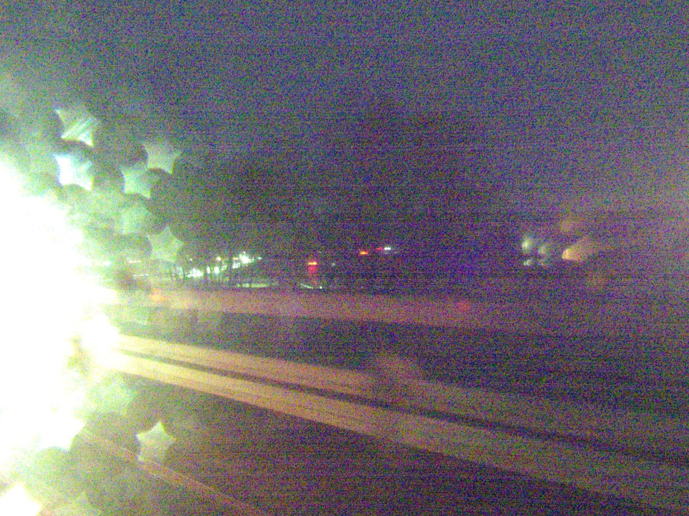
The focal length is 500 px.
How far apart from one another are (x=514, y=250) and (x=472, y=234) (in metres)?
3.91

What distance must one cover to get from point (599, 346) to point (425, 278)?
26126 millimetres

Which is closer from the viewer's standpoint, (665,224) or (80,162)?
(80,162)

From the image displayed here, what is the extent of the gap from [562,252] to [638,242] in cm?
477

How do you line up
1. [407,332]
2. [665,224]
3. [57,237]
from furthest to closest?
1. [665,224]
2. [57,237]
3. [407,332]

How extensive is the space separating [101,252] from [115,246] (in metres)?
4.55

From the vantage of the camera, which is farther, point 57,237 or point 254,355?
point 57,237

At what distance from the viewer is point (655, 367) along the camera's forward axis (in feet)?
7.66

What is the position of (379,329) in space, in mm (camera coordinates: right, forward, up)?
(214, 3176, -440)

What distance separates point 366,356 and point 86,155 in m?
18.8

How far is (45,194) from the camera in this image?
28.9 metres

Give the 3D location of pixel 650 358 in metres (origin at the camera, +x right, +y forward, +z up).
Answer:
(1.36, 2.35, -0.44)

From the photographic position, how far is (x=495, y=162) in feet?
82.0

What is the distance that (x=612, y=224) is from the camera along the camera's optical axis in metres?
36.7

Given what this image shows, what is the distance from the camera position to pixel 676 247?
4386cm

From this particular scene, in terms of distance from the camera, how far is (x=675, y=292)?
43.7 m

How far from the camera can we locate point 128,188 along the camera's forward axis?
32237 millimetres

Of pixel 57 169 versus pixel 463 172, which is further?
pixel 57 169

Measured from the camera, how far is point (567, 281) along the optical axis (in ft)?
123

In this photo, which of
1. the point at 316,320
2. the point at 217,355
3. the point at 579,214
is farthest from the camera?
the point at 579,214

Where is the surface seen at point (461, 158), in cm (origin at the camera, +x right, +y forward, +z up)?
(584, 2590, 486)

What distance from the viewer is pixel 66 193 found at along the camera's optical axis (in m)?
27.6

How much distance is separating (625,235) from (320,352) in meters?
22.5
